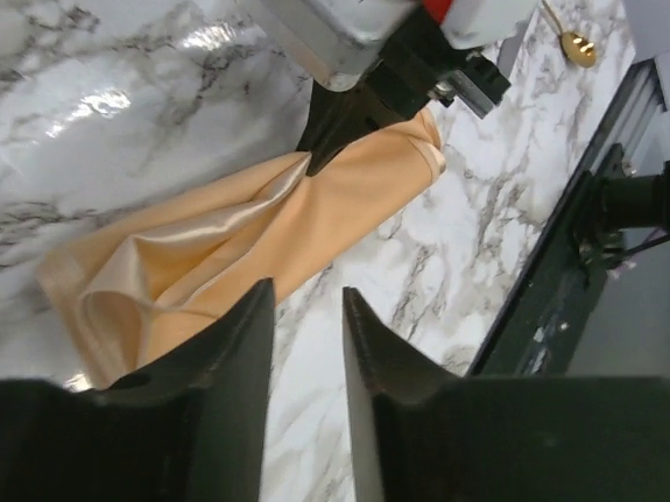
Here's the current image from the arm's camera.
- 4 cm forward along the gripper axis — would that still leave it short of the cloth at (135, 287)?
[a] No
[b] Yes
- a
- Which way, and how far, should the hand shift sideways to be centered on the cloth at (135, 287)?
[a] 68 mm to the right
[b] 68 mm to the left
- b
